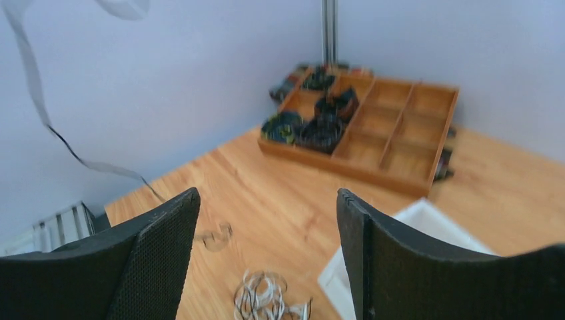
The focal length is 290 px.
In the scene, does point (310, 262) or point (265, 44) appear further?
point (265, 44)

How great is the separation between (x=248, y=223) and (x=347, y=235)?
0.413 metres

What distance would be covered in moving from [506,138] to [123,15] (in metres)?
0.768

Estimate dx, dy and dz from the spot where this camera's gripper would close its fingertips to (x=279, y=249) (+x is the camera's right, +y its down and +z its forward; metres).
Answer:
(0.005, 0.126, 0.312)

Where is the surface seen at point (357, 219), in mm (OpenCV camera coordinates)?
(28, 22, 102)

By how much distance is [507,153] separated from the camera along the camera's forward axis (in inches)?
21.93

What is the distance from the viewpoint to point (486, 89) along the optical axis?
1.840 ft

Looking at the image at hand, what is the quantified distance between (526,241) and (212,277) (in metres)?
0.470

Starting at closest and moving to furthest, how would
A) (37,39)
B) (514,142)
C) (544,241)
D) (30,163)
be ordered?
(544,241) → (37,39) → (30,163) → (514,142)

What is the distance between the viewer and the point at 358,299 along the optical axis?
99mm

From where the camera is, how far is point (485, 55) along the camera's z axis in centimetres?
53.5

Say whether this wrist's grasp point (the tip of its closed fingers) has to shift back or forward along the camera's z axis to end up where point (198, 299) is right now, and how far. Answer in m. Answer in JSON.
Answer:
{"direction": "forward", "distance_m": 0.266}

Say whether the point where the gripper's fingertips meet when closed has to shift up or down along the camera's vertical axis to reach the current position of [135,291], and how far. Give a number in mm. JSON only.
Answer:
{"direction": "down", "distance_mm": 17}

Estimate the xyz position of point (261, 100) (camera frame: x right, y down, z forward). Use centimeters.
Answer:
(-4.9, -15.7, 77.5)

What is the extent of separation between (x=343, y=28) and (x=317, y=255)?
60.8 centimetres

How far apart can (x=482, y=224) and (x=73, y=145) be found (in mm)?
737

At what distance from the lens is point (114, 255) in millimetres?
69

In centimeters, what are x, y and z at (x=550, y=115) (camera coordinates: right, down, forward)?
(47.5, -7.5, 49.8)

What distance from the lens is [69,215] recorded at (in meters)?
0.584

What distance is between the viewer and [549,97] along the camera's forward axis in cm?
48.9

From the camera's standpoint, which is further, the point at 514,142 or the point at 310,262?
the point at 514,142

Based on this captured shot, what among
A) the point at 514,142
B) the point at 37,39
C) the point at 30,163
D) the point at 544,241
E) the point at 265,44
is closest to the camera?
the point at 544,241

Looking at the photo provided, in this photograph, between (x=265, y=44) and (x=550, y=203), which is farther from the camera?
(x=265, y=44)

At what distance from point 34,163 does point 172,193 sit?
0.812 ft

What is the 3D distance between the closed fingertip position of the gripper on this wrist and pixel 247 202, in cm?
40.8

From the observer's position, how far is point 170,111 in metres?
0.633

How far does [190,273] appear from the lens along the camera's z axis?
44.8cm
